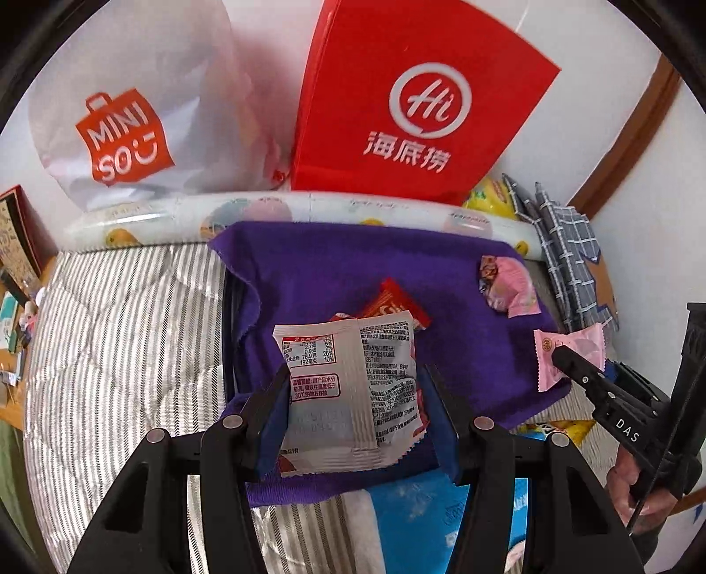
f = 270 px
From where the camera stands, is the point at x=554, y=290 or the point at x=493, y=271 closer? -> The point at x=493, y=271
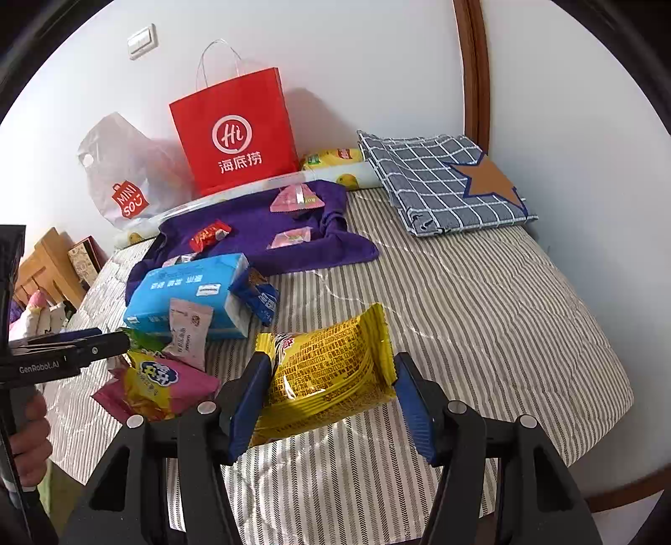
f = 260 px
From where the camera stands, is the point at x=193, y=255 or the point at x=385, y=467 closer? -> The point at x=385, y=467
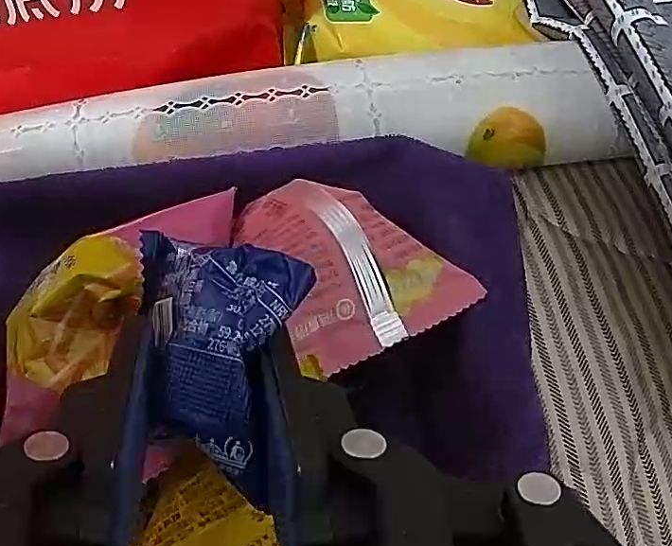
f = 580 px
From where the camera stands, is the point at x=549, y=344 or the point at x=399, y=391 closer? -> The point at x=399, y=391
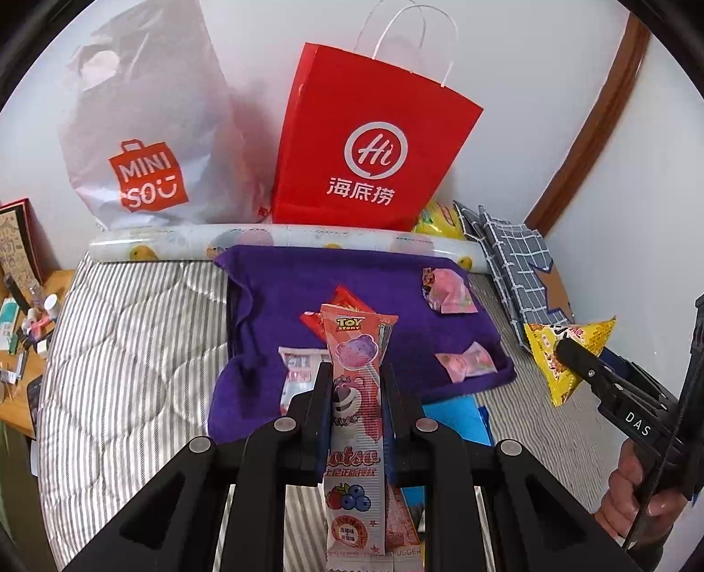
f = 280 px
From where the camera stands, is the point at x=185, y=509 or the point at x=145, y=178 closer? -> The point at x=185, y=509
